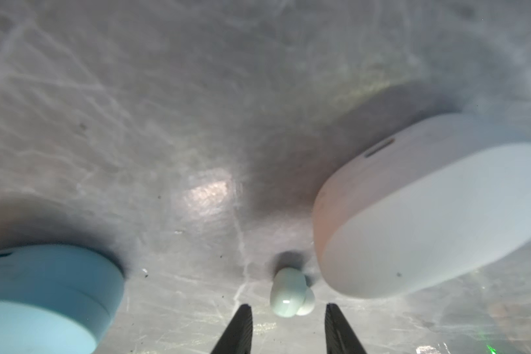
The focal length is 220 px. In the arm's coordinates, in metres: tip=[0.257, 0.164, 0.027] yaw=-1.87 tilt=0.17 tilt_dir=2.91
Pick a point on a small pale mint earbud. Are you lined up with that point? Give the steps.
Small pale mint earbud: at (289, 293)
Going straight down, the gripper lands at: (286, 315)
Gap right in the image ~ 0.002 m
Gap up in the image ~ 0.011 m
Image right, in the arm's axes = (cos(yaw), sin(yaw)) = (cos(-1.87), sin(-1.87)) = (-0.295, -0.956)
Image up, in the arm's axes = (-sin(yaw), cos(yaw)) = (0.956, -0.295)
Move = gap right * image right + gap up * image up = 0.002 * (-0.295, -0.956) + 0.011 * (0.956, -0.295) = (0.010, -0.005) m
Goal = tip + move = (0.257, 0.164) + (0.010, -0.005) = (0.267, 0.159) m
Distance to move = sqrt(0.010**2 + (-0.005)**2) = 0.011 m
Lined up (within 0.02 m)? 0.011 < 0.02, so yes
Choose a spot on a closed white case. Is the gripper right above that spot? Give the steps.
Closed white case: at (440, 209)
Going straight down, the gripper lands at: (286, 315)
Gap right in the image ~ 0.034 m
Gap up in the image ~ 0.065 m
Image right, in the arm's axes = (cos(yaw), sin(yaw)) = (cos(-1.87), sin(-1.87)) = (-0.295, -0.956)
Image up, in the arm's axes = (-sin(yaw), cos(yaw)) = (0.956, -0.295)
Move = gap right * image right + gap up * image up = 0.034 * (-0.295, -0.956) + 0.065 * (0.956, -0.295) = (0.052, -0.052) m
Goal = tip + move = (0.257, 0.164) + (0.052, -0.052) = (0.309, 0.112) m
Distance to move = sqrt(0.052**2 + (-0.052)**2) = 0.074 m
Lined up (within 0.02 m)? 0.074 >= 0.02, so no
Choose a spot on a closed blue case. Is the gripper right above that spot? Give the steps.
Closed blue case: at (40, 306)
Going straight down, the gripper lands at: (286, 315)
Gap right in the image ~ -0.074 m
Gap up in the image ~ 0.032 m
Image right, in the arm's axes = (cos(yaw), sin(yaw)) = (cos(-1.87), sin(-1.87)) = (-0.295, -0.956)
Image up, in the arm's axes = (-sin(yaw), cos(yaw)) = (0.956, -0.295)
Move = gap right * image right + gap up * image up = -0.074 * (-0.295, -0.956) + 0.032 * (0.956, -0.295) = (0.052, 0.061) m
Goal = tip + move = (0.257, 0.164) + (0.052, 0.061) = (0.309, 0.225) m
Distance to move = sqrt(0.052**2 + 0.061**2) = 0.080 m
Lined up (within 0.02 m)? 0.080 >= 0.02, so no
